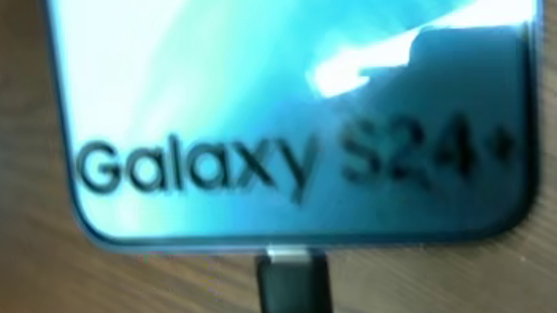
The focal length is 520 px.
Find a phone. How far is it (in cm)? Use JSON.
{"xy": [295, 42], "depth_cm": 7.3}
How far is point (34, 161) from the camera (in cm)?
30.2
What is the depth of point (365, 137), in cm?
7.4
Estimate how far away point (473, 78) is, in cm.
7.0
